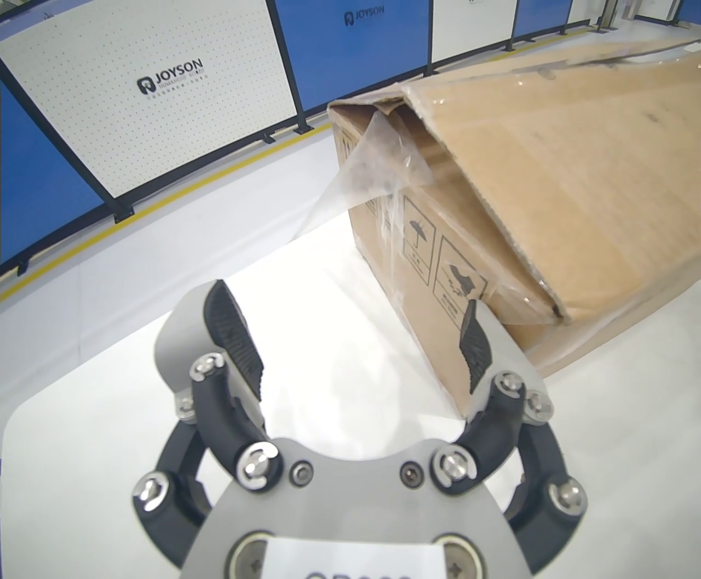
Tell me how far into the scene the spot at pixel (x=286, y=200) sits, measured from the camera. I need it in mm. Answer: 1579mm
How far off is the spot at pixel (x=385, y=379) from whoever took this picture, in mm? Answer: 237mm
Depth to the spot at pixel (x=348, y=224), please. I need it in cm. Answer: 36.7cm
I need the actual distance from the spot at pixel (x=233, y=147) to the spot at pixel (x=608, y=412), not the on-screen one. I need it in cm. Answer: 240.2cm
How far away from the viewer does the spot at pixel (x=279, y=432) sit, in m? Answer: 0.223m
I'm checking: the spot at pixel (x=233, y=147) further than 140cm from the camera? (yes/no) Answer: Yes
